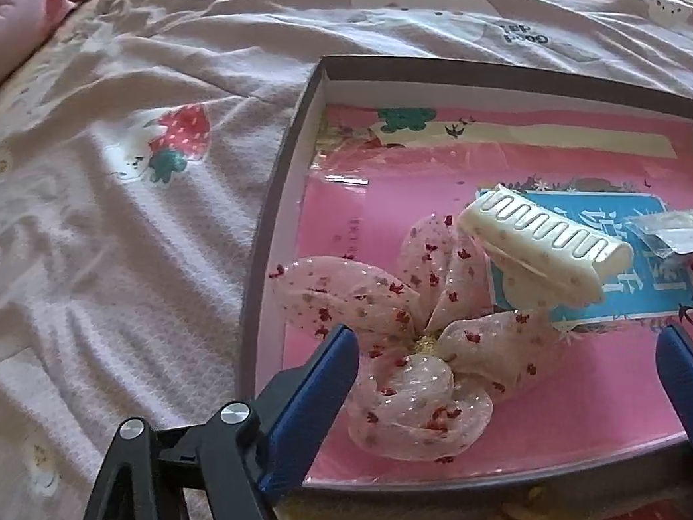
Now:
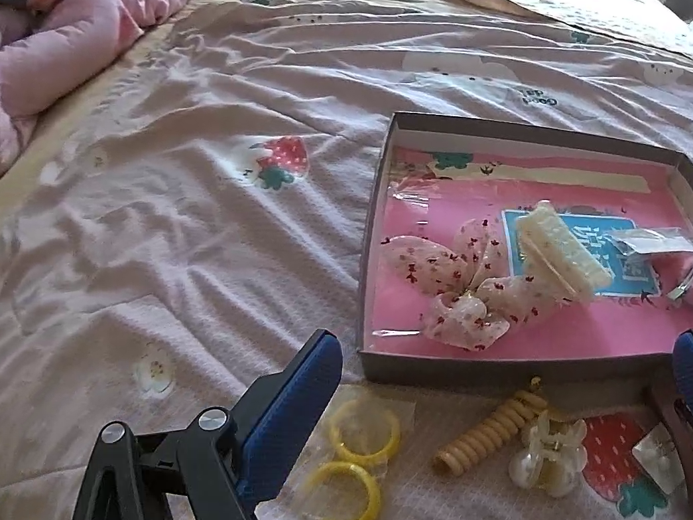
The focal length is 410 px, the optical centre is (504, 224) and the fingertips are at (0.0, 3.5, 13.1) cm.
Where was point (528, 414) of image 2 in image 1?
out of view
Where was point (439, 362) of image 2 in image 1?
[375, 490]
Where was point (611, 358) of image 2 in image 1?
[648, 448]
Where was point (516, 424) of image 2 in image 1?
out of view
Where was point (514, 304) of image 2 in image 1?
[498, 364]
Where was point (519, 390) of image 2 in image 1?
[510, 503]
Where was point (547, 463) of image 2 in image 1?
out of view
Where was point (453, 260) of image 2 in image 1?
[397, 293]
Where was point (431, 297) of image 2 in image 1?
[361, 360]
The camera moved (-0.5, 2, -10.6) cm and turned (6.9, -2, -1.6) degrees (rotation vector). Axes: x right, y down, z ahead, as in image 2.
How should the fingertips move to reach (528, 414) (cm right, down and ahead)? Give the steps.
Match in image 1: out of view, so can't triangulate
Depth ≈ 20.2 cm
Right of the camera ≈ 1.3 cm
Down from the camera ≈ 10.1 cm
Offset = (right, down, depth) - fingertips = (1.3, 10.1, 20.2) - (0.0, 3.5, 13.1) = (1.3, 6.6, 7.1) cm
Would closing now pinch that exact spot? no
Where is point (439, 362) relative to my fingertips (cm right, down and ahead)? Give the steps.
Match in image 1: (375, 490)
Lens distortion: too large to triangulate
Depth ≈ 19.3 cm
Right of the camera ≈ -3.2 cm
Down from the camera ≈ 6.8 cm
Offset = (right, down, depth) - fingertips = (-3.2, 6.8, 19.3) - (0.0, 3.5, 13.1) = (-3.2, 3.3, 6.2) cm
Would closing now pinch that exact spot? no
